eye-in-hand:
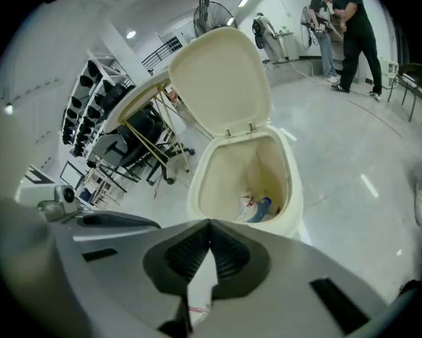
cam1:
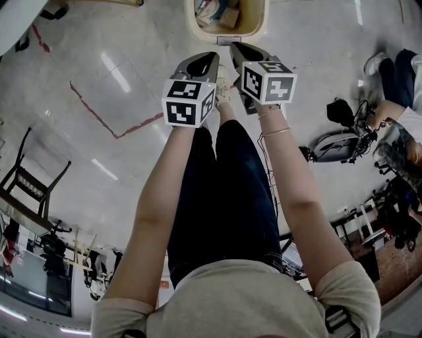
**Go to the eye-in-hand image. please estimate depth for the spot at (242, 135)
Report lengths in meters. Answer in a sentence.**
By my estimate, the spot at (242, 135) is 0.270 m from the camera.

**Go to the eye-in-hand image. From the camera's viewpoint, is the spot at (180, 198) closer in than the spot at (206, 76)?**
no

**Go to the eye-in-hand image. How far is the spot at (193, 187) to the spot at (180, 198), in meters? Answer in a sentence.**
The spot at (180, 198) lies at a distance from the spot at (193, 187) of about 0.650 m.

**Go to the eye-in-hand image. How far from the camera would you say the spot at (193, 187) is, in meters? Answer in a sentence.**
The camera sees the spot at (193, 187) at a depth of 0.229 m.

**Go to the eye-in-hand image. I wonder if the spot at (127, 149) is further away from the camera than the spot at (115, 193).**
no

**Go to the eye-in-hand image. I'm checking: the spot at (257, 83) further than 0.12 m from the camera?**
yes

